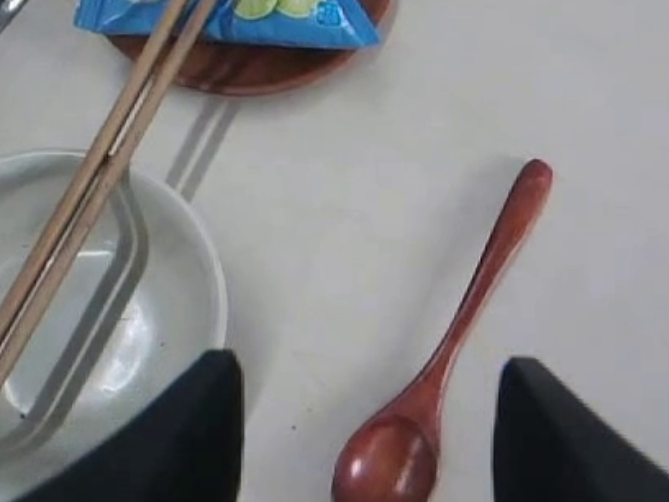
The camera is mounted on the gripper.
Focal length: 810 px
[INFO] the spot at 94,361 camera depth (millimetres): 337
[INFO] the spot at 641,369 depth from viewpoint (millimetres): 352
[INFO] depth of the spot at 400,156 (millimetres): 372
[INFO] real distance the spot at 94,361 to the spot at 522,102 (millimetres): 225
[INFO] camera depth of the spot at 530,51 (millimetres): 388
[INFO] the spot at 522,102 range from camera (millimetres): 381
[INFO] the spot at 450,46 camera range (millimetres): 387
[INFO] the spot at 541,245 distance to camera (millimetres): 364
